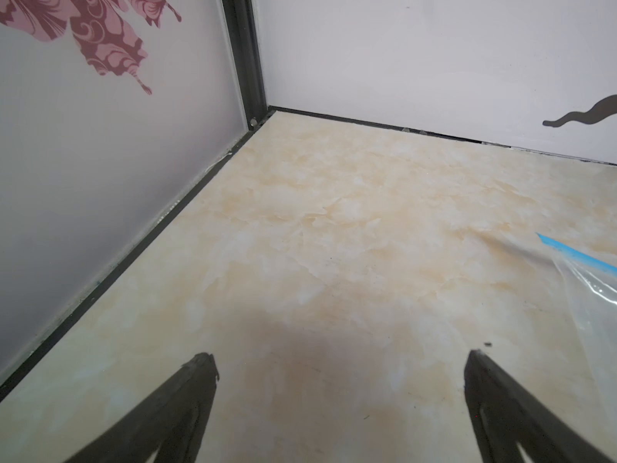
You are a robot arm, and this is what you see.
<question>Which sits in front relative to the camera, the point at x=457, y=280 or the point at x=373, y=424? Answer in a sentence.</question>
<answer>Measured from the camera, the closer of the point at x=457, y=280 and the point at x=373, y=424 is the point at x=373, y=424.</answer>
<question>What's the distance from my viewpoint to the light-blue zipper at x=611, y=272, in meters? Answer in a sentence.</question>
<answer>The light-blue zipper at x=611, y=272 has a depth from the camera of 0.205 meters.</answer>
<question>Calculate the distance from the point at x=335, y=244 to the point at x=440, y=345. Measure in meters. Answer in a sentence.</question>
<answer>The distance separating the point at x=335, y=244 and the point at x=440, y=345 is roughly 0.115 meters.</answer>
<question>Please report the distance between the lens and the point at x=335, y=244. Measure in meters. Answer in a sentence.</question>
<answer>From where the picture was taken, the point at x=335, y=244 is about 0.243 meters away.</answer>
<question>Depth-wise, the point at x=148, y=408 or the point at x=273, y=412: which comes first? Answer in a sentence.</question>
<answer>Comparing the point at x=148, y=408 and the point at x=273, y=412, the smaller distance from the camera belongs to the point at x=148, y=408.</answer>
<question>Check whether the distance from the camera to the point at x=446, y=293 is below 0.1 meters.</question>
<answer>No</answer>
